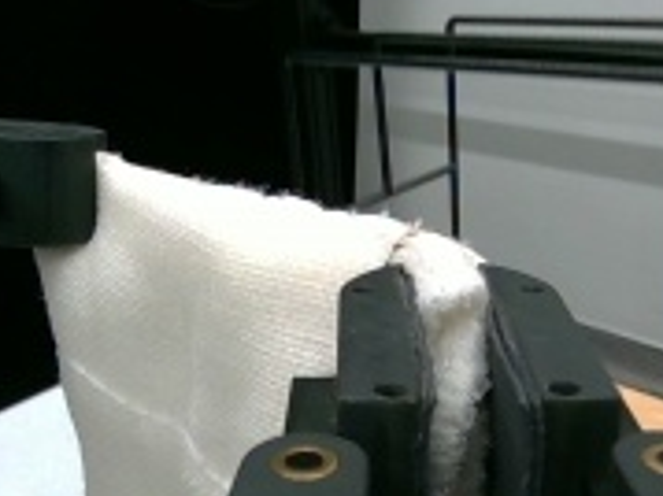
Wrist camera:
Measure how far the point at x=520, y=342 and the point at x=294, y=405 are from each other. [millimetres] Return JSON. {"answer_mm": 26}
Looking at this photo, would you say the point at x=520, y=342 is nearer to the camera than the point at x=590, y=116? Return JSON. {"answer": true}
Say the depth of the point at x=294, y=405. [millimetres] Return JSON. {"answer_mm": 90}
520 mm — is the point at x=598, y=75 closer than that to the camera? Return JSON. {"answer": false}
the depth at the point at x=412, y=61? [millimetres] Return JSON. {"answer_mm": 1412}
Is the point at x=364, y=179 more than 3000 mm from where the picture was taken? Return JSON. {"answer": false}
